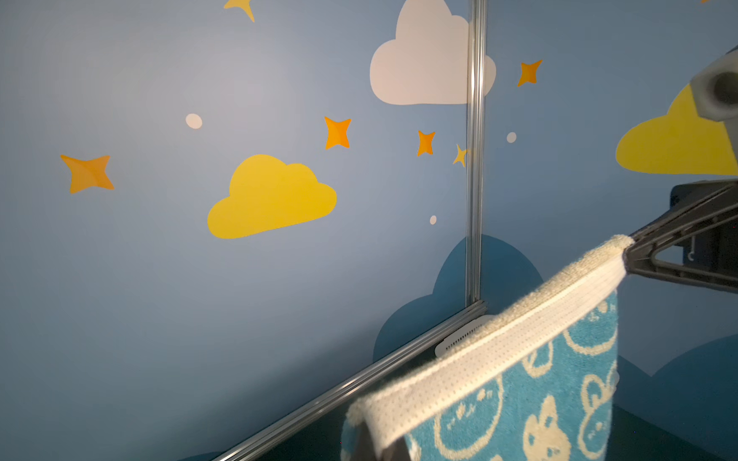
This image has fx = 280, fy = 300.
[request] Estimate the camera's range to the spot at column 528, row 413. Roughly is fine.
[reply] approximately 14 centimeters
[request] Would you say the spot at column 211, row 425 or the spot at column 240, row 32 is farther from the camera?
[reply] the spot at column 211, row 425
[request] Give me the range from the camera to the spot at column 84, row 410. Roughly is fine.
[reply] approximately 44 centimeters
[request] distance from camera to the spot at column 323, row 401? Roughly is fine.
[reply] approximately 66 centimeters
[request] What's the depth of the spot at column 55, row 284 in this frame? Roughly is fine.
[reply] approximately 40 centimeters
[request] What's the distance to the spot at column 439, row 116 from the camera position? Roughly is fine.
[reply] approximately 75 centimeters
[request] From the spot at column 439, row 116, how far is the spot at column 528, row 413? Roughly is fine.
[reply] approximately 71 centimeters
